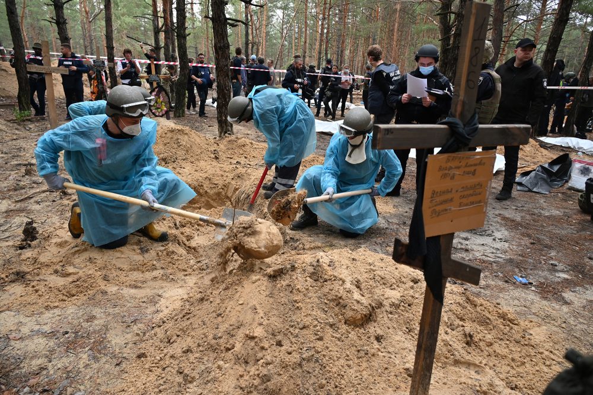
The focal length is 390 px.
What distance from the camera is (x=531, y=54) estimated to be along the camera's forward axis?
16.4ft

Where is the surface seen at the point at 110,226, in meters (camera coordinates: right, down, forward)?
(-1.80, 0.28, 3.76)

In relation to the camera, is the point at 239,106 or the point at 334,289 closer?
the point at 334,289

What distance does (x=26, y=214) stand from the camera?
443 centimetres

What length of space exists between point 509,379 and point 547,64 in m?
10.4

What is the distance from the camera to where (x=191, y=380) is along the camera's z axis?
2180mm

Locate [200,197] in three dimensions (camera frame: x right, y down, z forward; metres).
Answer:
(-1.37, 0.00, 5.57)

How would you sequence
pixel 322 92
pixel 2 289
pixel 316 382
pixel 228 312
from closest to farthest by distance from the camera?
pixel 316 382 → pixel 228 312 → pixel 2 289 → pixel 322 92

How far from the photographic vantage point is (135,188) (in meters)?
3.82

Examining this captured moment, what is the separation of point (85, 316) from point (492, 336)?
2.80m

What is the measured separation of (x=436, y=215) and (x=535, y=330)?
1.74 meters

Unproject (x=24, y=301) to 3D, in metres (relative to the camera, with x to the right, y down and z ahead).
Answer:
(-2.04, 0.78, 2.91)

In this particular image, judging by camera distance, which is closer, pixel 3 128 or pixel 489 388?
pixel 489 388

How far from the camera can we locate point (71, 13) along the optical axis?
36969mm

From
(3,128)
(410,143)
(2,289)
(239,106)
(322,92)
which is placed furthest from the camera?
(322,92)

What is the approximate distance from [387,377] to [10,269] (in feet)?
10.6

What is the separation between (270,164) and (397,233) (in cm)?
177

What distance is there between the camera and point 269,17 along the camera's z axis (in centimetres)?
3472

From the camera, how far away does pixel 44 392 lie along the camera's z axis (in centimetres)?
213

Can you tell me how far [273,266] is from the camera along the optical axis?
9.80ft

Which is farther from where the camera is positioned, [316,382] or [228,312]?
[228,312]

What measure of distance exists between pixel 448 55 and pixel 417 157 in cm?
417

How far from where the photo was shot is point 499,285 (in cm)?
320
